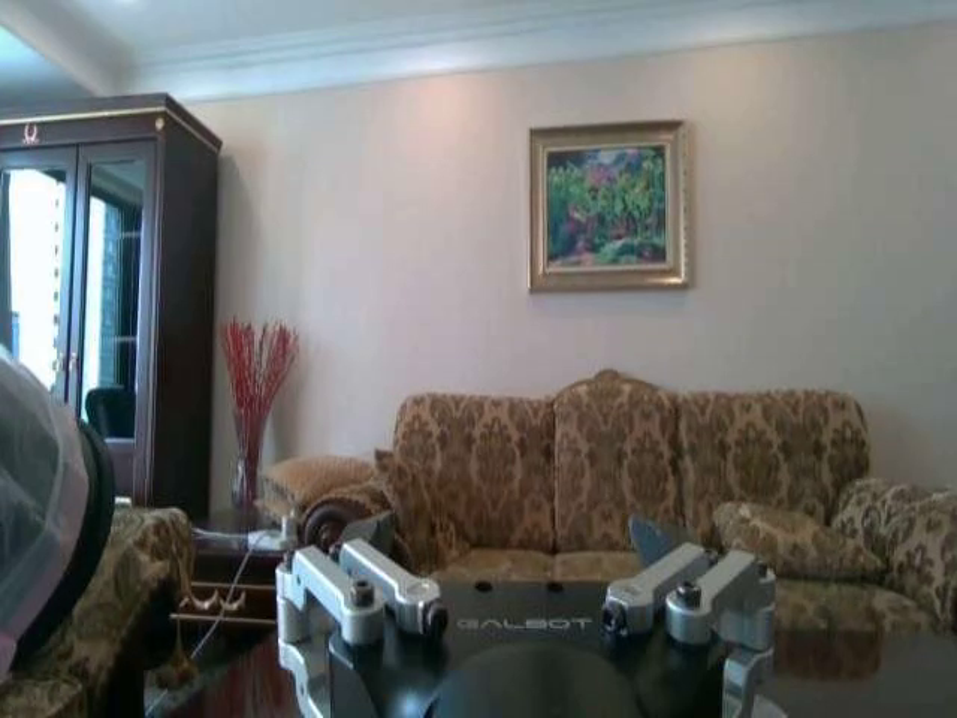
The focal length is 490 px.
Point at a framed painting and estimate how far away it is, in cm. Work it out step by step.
Position in the image: (609, 183)
Opposite edges: (531, 206), (687, 206)
Apparent size = 687 - 531 = 156 px
Real size ~ 77.3 cm
Depth = focal length * real size / apparent size = 490 * 77.3 / 156 = 242.8 cm
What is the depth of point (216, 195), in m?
2.779
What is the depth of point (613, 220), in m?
2.472
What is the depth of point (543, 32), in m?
2.592
